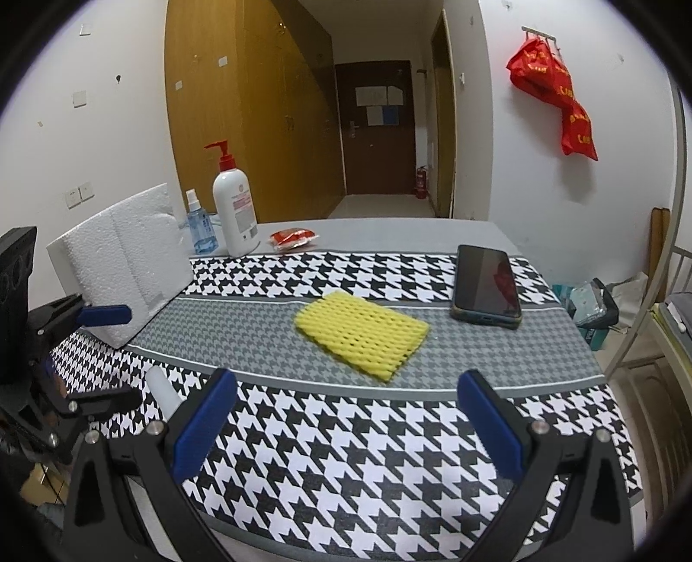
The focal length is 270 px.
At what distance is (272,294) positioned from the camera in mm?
317

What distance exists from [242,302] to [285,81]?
2.080 meters

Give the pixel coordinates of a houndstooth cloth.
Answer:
(346, 453)

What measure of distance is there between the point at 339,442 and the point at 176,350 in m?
0.203

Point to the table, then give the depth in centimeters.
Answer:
[389, 227], 46.6 centimeters

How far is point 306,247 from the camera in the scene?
421 millimetres

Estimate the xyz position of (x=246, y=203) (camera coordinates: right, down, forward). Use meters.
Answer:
(-0.167, -0.152, 0.404)

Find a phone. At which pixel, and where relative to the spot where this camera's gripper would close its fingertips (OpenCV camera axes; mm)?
[486, 283], offset (160, -49, 146)

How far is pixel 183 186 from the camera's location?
56.81 inches

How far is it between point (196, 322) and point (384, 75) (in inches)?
154.96

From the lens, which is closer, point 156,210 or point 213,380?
point 213,380

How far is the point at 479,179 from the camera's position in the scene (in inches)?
47.56

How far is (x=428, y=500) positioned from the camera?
0.382ft

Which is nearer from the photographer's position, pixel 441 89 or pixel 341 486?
pixel 341 486

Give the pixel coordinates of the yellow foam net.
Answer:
[361,335]

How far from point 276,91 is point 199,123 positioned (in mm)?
630

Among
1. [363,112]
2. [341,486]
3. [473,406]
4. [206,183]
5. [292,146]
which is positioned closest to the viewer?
[473,406]

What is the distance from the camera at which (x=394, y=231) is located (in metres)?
0.452

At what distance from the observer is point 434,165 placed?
2691 millimetres

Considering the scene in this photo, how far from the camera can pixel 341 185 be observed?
11.662 ft

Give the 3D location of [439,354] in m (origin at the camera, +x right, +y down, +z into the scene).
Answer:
(0.080, 0.052, 0.215)
